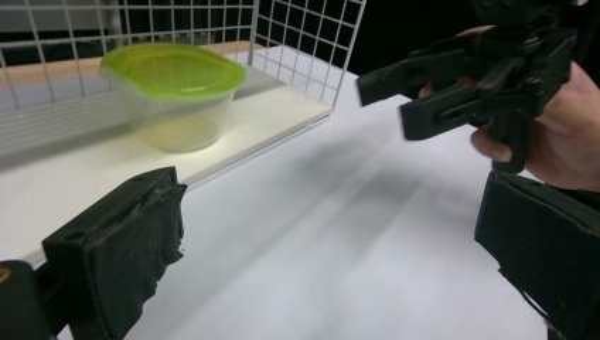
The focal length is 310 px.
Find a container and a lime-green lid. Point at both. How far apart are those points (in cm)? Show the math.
Container: at (167, 111), depth ≈ 22.7 cm
Lime-green lid: at (176, 71), depth ≈ 25.9 cm
Gap in the image plane ≈ 4.0 cm
Depth gap = 25.9 − 22.7 = 3.2 cm
Total distance = √(gap in the image plane² + depth gap²) = √(4.0² + 3.2²) = 5.1 cm
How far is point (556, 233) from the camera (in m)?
0.067
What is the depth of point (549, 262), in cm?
6.9
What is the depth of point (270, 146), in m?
0.319
